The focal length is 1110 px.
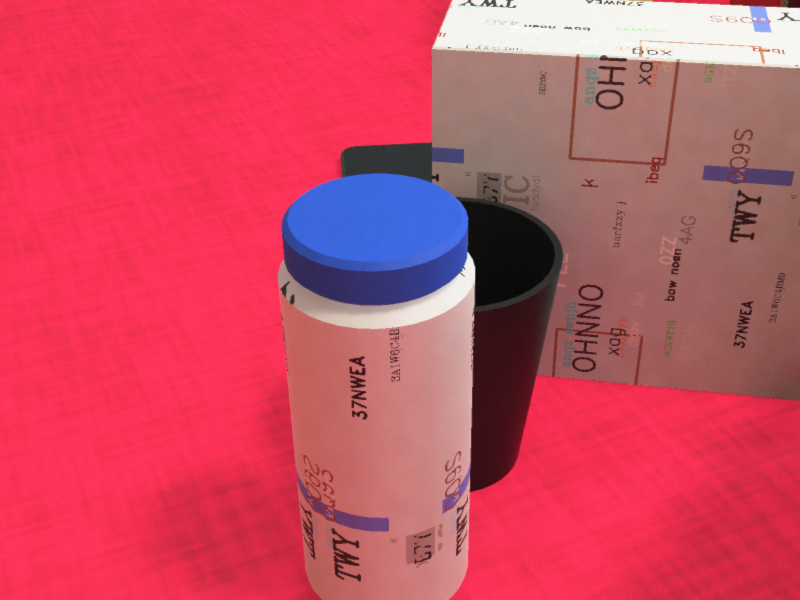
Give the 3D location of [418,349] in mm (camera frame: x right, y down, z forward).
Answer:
(5, 14, 326)

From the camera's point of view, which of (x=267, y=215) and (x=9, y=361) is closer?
(x=9, y=361)

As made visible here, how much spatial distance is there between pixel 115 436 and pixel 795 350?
0.971 ft

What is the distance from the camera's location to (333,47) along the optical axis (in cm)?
84.6

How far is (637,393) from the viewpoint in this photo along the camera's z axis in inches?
19.71

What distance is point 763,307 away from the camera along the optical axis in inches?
18.50

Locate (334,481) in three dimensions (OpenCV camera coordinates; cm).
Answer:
(-2.1, 5.8, 35.7)

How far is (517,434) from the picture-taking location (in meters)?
0.446

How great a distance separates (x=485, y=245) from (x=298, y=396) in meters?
0.135

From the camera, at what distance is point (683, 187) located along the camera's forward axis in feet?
1.461

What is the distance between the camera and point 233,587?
16.23 inches

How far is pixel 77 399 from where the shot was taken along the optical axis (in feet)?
1.654

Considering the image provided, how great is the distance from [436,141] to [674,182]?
0.097m

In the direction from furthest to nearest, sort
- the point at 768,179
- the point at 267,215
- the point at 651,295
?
the point at 267,215 > the point at 651,295 > the point at 768,179

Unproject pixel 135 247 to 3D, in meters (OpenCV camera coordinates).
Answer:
(-0.145, -0.029, 0.612)

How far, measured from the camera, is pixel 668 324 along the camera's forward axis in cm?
48.3

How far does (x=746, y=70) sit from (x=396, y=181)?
0.503 feet

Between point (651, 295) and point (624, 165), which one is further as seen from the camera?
point (651, 295)

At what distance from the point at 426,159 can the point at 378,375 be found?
1.191ft

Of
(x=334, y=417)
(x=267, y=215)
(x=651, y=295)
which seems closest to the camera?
(x=334, y=417)

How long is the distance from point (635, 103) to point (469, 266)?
130mm

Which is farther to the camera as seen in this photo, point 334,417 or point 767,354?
point 767,354

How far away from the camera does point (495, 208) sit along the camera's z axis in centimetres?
44.6
